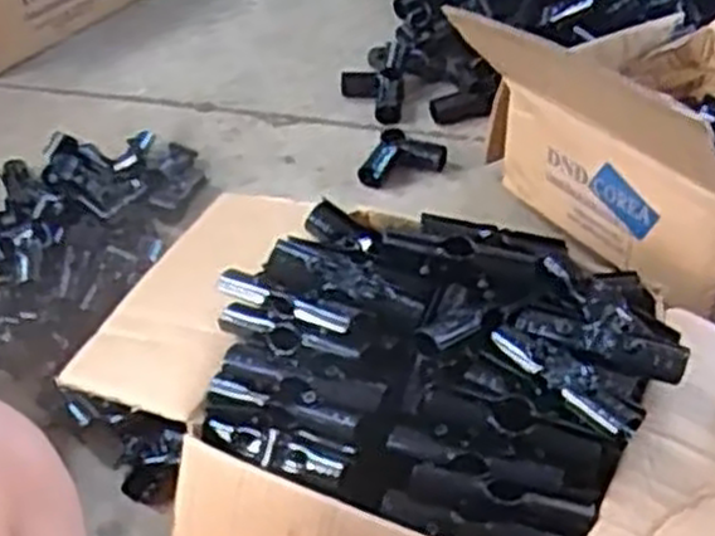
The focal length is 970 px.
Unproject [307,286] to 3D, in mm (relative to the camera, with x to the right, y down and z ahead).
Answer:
(-39, 15, 772)

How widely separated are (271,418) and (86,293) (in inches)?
12.81

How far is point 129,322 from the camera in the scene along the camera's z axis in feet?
2.773

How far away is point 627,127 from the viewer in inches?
41.77

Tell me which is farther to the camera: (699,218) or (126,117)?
(126,117)

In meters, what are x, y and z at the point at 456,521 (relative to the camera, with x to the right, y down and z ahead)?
(0.070, 0.179, 0.673)

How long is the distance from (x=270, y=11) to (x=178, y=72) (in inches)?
7.06

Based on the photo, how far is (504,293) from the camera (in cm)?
79.6

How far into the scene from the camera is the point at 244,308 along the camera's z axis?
2.581ft

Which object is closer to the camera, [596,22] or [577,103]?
[577,103]

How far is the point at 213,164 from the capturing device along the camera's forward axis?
1201mm

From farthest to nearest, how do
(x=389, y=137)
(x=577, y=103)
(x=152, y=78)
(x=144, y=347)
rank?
(x=152, y=78), (x=389, y=137), (x=577, y=103), (x=144, y=347)

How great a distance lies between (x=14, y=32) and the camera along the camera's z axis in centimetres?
135.4

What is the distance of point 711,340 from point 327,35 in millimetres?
789

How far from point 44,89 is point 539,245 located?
808 mm

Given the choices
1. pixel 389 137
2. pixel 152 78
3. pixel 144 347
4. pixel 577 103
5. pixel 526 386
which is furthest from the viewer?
pixel 152 78

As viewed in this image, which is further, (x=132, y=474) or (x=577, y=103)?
(x=577, y=103)

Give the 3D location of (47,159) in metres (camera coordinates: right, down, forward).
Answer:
(-0.362, -0.126, 1.157)

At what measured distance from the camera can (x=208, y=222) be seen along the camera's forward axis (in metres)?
0.934

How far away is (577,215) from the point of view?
100.0 centimetres

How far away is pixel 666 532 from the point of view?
0.667m

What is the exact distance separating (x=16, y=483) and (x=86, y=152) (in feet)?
2.282

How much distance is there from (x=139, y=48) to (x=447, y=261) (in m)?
0.748
